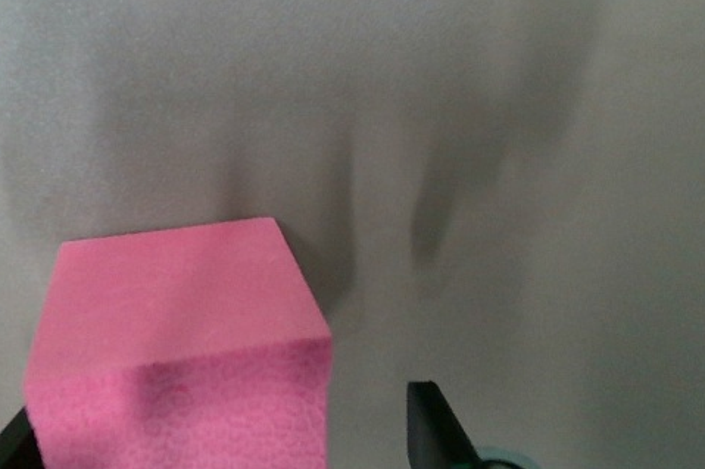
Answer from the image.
sideways and vertical correction to aim the gripper at the pink block located at (175, 385)?
Left 9 millimetres, up 27 millimetres
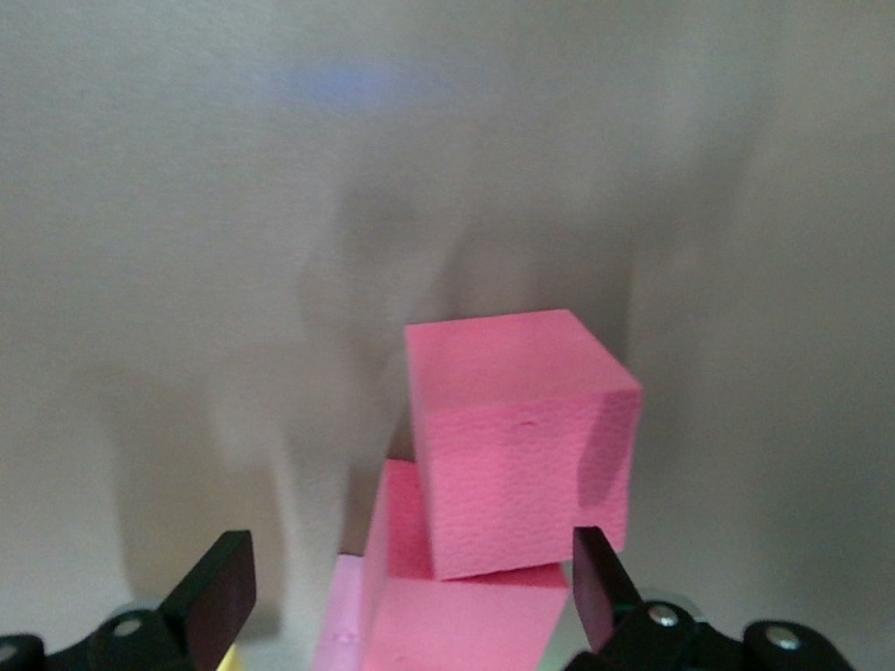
sideways and vertical correction to aim the gripper at the pink block located at (526, 411)?
Right 30 millimetres, up 43 millimetres
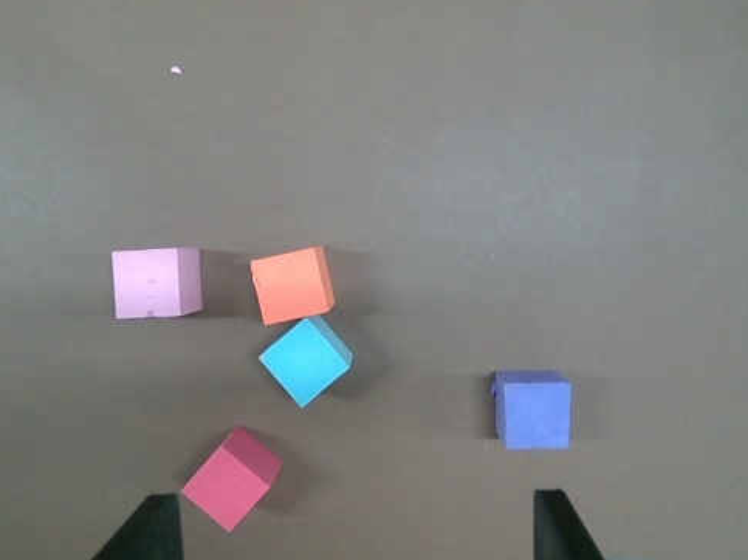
sideways and vertical correction to aim the gripper at the purple block located at (155, 282)?
Left 204 millimetres, up 15 millimetres
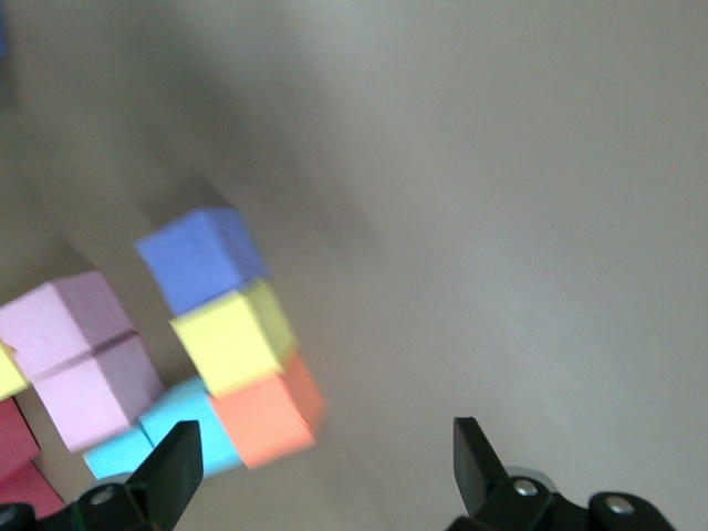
sideways and vertical correction to aim the gripper at the purple block located at (70, 315)?
Left 206 millimetres, up 4 millimetres
